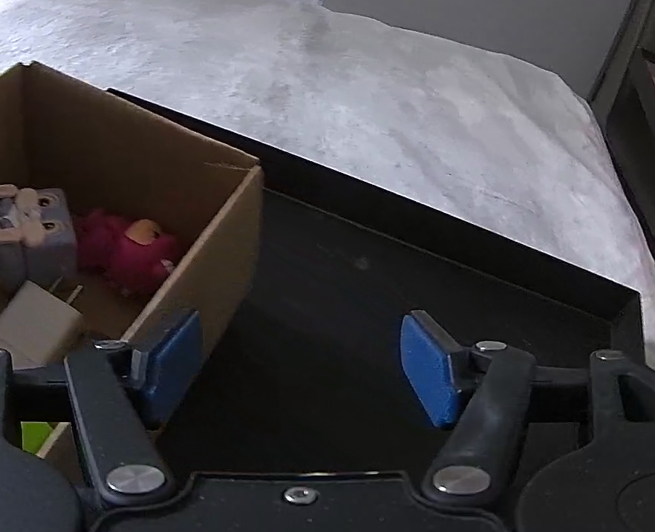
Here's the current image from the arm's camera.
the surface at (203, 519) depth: 2 in.
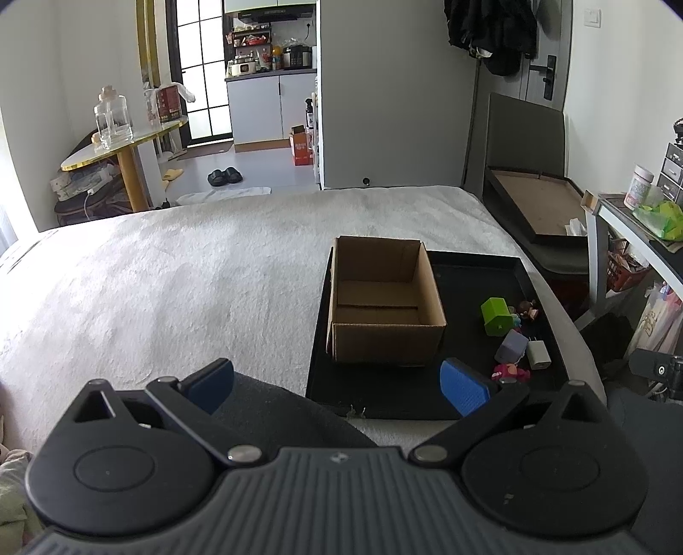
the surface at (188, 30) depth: 77 in.
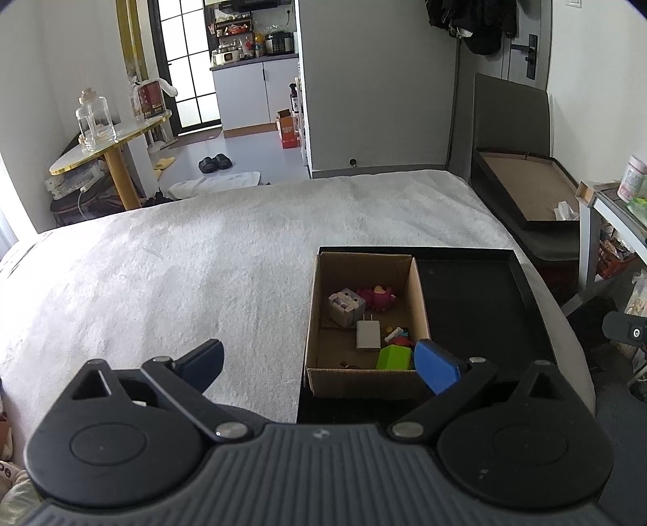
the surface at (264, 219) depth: 26 in.
